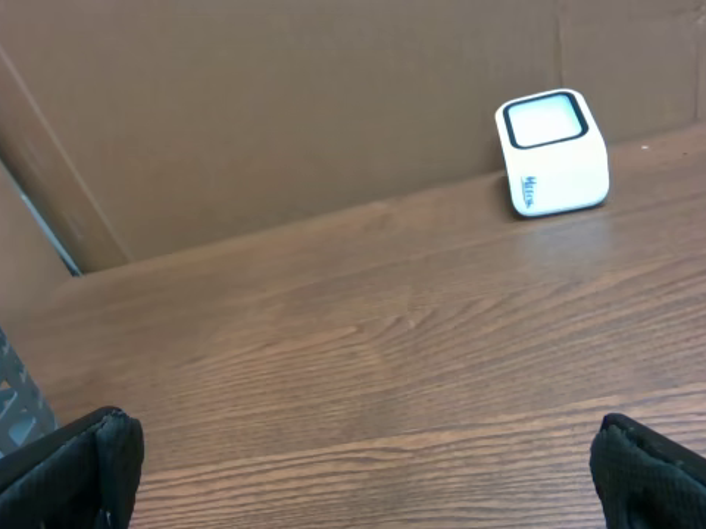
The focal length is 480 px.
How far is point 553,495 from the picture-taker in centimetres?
23.7

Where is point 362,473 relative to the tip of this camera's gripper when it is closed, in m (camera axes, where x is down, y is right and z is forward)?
(0.090, 0.005, 0.187)

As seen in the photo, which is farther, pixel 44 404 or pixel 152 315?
pixel 152 315

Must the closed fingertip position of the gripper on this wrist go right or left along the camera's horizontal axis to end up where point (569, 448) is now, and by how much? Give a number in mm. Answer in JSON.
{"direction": "right", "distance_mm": 117}

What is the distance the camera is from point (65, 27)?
1.883 feet

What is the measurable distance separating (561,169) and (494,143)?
6.21 inches

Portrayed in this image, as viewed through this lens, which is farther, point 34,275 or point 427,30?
point 34,275

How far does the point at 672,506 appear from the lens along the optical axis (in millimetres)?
72

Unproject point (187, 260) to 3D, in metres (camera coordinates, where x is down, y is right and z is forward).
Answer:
(-0.005, -0.222, 0.644)

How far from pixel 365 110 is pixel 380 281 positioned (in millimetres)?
241

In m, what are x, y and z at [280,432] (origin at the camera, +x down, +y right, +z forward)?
(0.117, -0.050, 0.331)

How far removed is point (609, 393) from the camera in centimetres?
27.8

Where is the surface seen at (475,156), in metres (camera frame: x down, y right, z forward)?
(-0.136, 0.155, 0.599)

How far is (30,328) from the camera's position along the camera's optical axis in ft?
2.001

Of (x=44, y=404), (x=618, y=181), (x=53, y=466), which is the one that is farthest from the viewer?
(x=618, y=181)

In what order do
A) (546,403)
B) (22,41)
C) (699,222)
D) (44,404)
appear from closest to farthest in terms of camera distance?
(546,403)
(44,404)
(699,222)
(22,41)

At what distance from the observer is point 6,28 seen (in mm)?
582

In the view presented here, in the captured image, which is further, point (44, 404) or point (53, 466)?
point (44, 404)

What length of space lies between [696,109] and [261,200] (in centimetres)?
54.7

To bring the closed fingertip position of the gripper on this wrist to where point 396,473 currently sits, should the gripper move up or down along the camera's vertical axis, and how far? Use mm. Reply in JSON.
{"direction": "down", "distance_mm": 88}

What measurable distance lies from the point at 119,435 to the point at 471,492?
213mm

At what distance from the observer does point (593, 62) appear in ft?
1.727

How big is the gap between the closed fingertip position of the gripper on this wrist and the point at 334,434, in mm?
234

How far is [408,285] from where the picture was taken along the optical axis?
437 millimetres

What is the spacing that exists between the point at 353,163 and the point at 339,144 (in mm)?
31

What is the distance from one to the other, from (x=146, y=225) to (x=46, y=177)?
0.152 meters

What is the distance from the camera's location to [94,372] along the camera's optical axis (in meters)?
0.472
